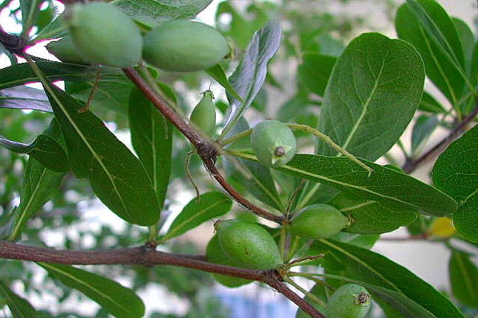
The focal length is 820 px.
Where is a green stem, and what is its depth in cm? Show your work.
Pixel: (305, 292)
Edges: (283, 277), (326, 306)
Span in the image = √((326 − 283)² + (306 − 277)²) = 52 px
Actual span ≈ 1.3 cm
Depth = focal length × actual span ÷ span in the image = 820 × 1.3 ÷ 52 = 20.5 cm
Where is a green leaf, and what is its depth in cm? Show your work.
Pixel: (370, 184)
Edges: (235, 152), (455, 206)
Span in the image = √((455 − 235)² + (206 − 152)²) = 227 px
Actual span ≈ 5.4 cm
Depth = focal length × actual span ÷ span in the image = 820 × 5.4 ÷ 227 = 19.5 cm
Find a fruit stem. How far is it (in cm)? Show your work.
Pixel: (329, 143)
Edges: (288, 123), (372, 170)
Span in the image = √((372 − 288)² + (170 − 123)²) = 96 px
Actual span ≈ 2.1 cm
Depth = focal length × actual span ÷ span in the image = 820 × 2.1 ÷ 96 = 17.9 cm
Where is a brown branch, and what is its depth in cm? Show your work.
Pixel: (197, 142)
Edges: (127, 68), (277, 222)
Span in the image = √((277 − 127)² + (222 − 68)²) = 215 px
Actual span ≈ 4.7 cm
Depth = focal length × actual span ÷ span in the image = 820 × 4.7 ÷ 215 = 17.9 cm
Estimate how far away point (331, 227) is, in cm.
20.9
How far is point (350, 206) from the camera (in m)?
0.22
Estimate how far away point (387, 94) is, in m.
0.22
